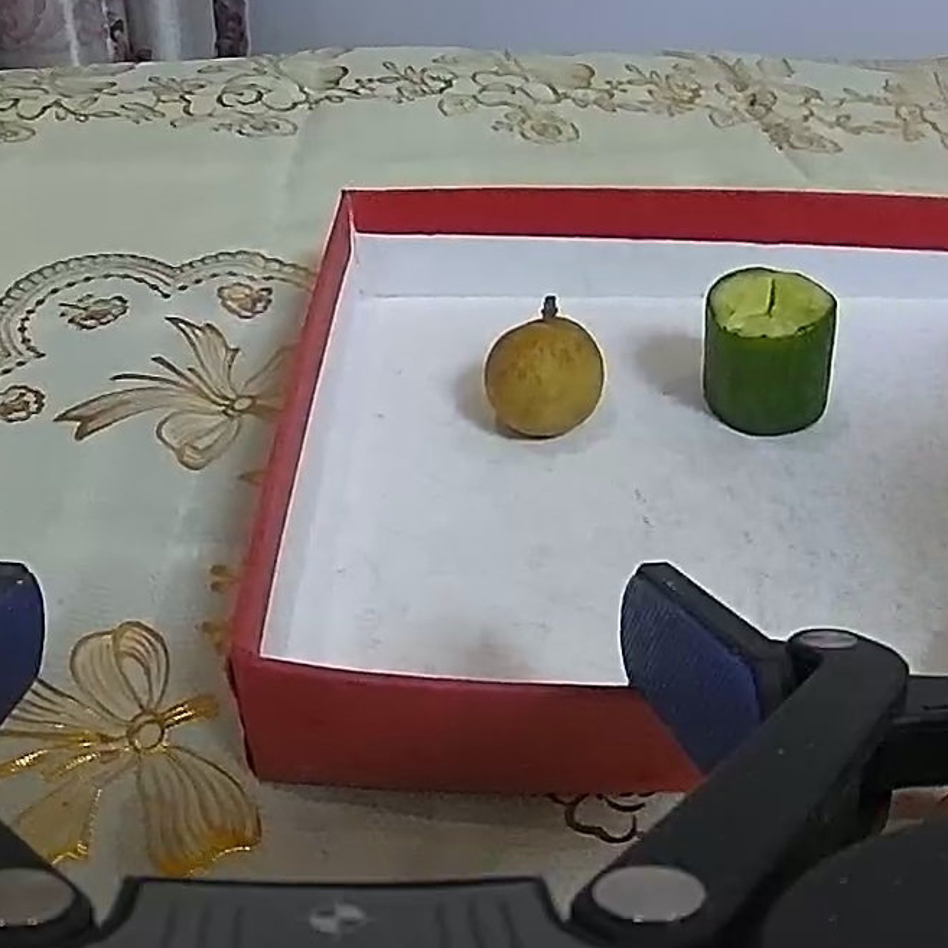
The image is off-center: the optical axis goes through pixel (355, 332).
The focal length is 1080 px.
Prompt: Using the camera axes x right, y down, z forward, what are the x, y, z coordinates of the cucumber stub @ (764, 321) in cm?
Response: 10.4, 0.0, 24.9

